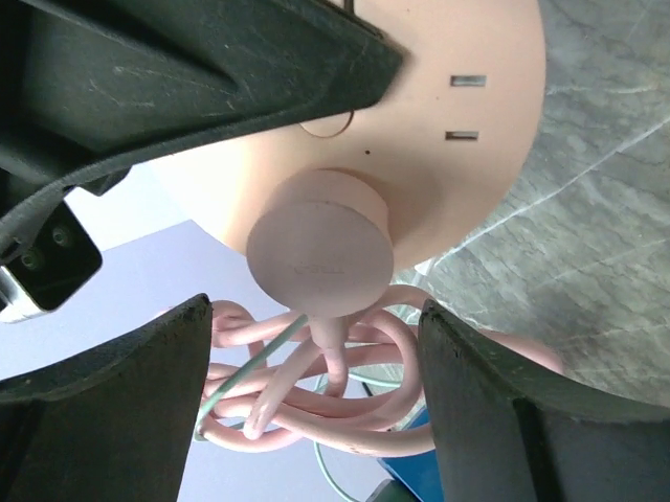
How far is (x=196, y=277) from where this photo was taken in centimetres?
73.2

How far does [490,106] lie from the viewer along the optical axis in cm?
10.4

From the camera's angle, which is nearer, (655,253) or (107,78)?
(107,78)

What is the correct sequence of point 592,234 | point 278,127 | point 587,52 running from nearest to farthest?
point 278,127 < point 587,52 < point 592,234

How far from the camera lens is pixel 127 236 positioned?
755 mm

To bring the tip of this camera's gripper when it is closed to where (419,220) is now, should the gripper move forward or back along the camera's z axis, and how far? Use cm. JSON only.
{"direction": "back", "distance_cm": 2.8}

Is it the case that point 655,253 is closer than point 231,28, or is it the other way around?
point 231,28

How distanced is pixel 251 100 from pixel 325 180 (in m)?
0.024

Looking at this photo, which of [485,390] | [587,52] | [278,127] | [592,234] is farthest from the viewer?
[592,234]

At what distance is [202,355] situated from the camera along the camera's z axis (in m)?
0.134

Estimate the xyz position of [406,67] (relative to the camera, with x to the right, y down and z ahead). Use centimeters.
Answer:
(1.6, -4.1, 10.1)

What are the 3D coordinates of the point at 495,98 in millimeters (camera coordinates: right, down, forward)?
(37, -35, 103)

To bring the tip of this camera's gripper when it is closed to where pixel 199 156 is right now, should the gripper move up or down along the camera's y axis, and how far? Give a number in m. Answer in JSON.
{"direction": "up", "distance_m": 0.043}

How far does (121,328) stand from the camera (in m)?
0.666

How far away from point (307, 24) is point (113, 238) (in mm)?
743

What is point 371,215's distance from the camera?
0.338 ft

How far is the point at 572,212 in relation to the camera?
0.216 m

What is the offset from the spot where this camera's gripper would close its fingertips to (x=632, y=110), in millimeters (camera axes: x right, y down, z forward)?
(121, -72, 23)

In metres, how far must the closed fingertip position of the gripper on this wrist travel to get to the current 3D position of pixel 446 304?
0.230

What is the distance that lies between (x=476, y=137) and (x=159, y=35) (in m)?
0.075

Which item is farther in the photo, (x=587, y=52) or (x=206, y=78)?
(x=587, y=52)

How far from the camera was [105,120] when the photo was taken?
0.344ft

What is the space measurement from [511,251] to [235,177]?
0.641 feet

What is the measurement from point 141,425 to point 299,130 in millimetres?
75

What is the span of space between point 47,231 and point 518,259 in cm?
23.8

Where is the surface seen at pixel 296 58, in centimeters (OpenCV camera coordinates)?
(-0.8, -4.1, 9.6)

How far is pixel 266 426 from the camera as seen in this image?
0.143 m
